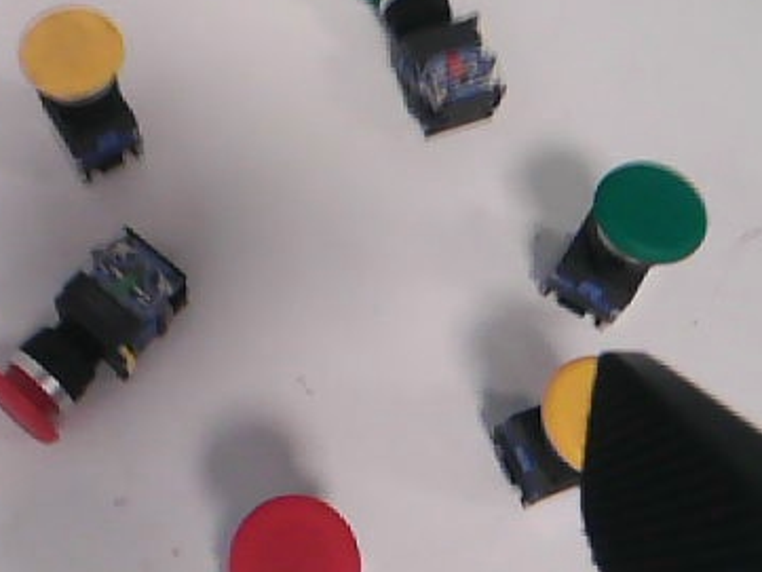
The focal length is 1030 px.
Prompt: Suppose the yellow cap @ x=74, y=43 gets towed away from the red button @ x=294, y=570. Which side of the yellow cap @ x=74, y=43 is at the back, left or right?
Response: right

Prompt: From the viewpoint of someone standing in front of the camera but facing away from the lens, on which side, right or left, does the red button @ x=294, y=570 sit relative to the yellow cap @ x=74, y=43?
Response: right

